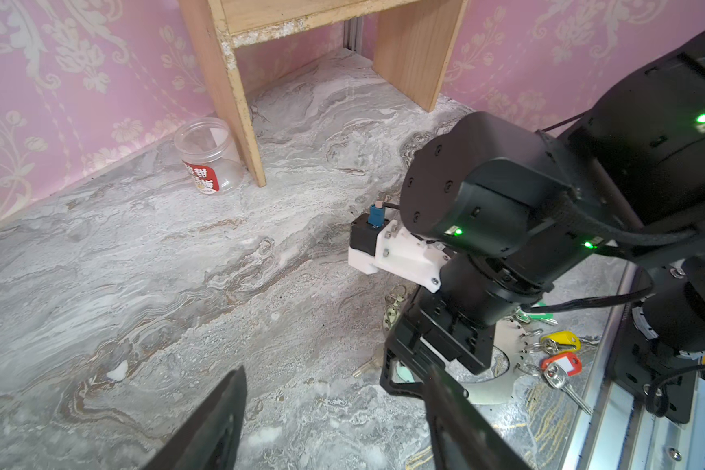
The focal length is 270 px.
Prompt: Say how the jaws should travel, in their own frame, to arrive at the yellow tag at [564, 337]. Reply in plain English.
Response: The TCP reaches the yellow tag at [564, 337] after a tool-frame translation of 281 millimeters to the right, 174 millimeters down and 174 millimeters forward.

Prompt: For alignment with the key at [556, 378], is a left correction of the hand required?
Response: Nope

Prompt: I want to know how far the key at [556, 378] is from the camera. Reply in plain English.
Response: The z-distance from the camera to the key at [556, 378] is 309 millimeters.

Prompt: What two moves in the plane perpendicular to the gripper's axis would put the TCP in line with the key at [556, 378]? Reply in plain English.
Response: The alignment correction needed for the key at [556, 378] in the gripper's frame is 253 millimeters to the right and 195 millimeters down.

